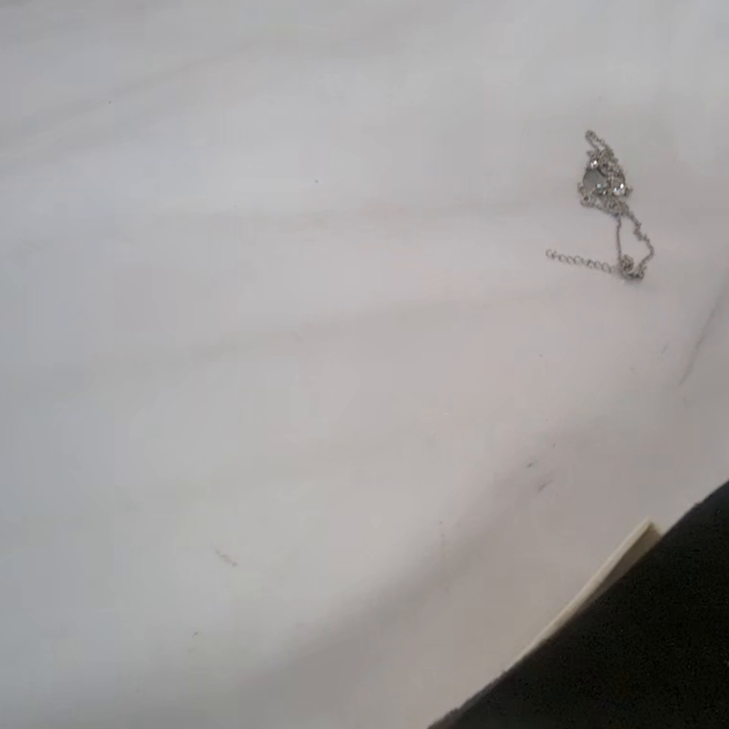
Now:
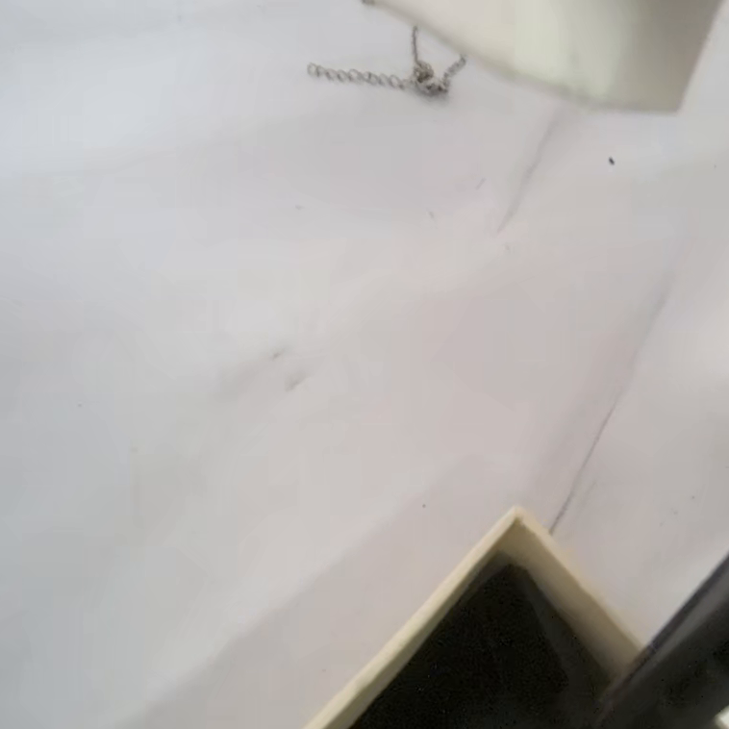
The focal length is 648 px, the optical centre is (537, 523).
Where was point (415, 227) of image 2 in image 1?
[622, 378]
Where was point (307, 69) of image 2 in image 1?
[545, 253]
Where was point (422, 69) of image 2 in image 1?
[625, 260]
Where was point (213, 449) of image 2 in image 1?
[491, 528]
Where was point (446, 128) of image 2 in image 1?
[640, 305]
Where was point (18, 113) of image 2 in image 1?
[359, 269]
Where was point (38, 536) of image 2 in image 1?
[382, 576]
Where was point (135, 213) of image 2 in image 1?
[435, 349]
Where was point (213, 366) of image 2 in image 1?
[489, 467]
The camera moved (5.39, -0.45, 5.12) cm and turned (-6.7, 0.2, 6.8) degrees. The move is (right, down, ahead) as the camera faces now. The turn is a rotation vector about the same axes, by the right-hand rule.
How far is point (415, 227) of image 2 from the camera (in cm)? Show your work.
Same point in image 1: (622, 378)
Lens distortion: small, but non-square pixels can throw off triangulation
Depth by eye: about 17.1 cm
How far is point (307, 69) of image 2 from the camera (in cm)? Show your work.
Same point in image 1: (545, 253)
Lens distortion: small, but non-square pixels can throw off triangulation
Depth by eye: about 18.2 cm
